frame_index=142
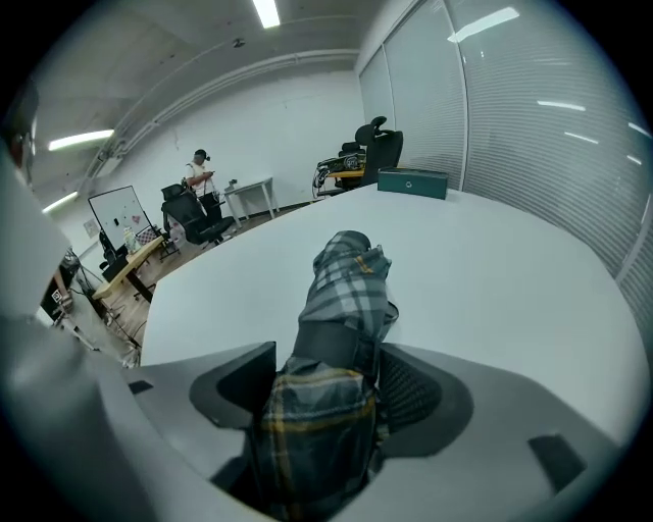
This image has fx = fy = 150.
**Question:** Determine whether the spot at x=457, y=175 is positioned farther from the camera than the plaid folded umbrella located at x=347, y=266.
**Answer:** Yes

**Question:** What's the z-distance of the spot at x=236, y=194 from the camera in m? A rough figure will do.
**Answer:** About 2.7 metres

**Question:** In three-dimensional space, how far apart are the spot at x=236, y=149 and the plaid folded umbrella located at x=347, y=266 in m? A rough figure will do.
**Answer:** About 3.4 metres

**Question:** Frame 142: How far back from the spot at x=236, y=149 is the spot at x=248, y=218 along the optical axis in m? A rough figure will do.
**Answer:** About 0.8 metres

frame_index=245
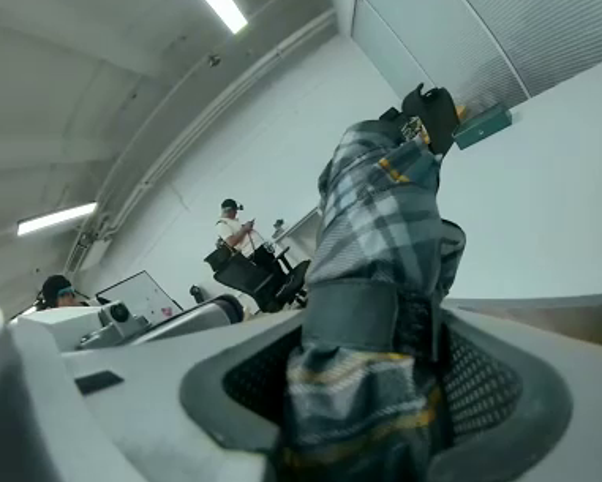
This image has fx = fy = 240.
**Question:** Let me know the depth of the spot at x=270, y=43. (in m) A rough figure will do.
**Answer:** About 2.8 metres

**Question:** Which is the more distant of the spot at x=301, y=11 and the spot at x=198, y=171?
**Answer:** The spot at x=198, y=171

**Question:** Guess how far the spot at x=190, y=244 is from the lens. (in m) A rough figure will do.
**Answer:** About 4.1 metres

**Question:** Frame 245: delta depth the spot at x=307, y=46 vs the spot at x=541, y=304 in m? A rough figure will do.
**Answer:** About 2.6 metres

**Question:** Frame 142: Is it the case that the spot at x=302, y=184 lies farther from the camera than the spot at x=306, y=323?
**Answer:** Yes

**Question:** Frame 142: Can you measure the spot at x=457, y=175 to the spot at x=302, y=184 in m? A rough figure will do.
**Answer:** About 2.6 metres

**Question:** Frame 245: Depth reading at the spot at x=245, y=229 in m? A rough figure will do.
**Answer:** About 2.9 metres

